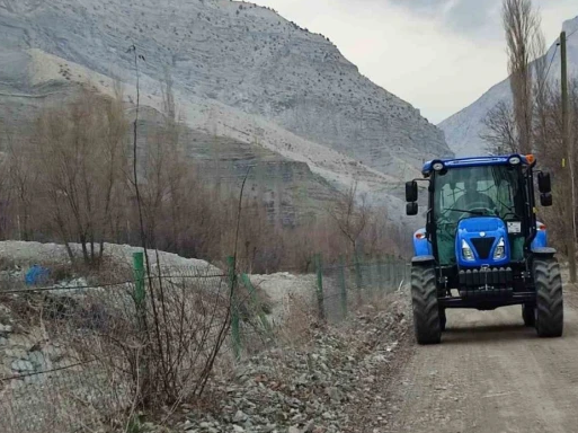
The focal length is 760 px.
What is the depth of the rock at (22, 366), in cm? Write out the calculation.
Endpoints: (10, 365), (33, 367)
Physical span ≈ 19.2 cm
Span in pixels = √((33 - 10)² + (367 - 365)²) = 23 px
Depth = focal length · physical span / span in pixels = 760 · 19.2 / 23 = 634.4 cm
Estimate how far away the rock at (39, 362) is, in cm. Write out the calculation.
Endpoints: (29, 360), (51, 360)
Physical span ≈ 17.5 cm
Span in pixels = 51 - 29 = 22 px
Depth = focal length · physical span / span in pixels = 760 · 17.5 / 22 = 604.5 cm
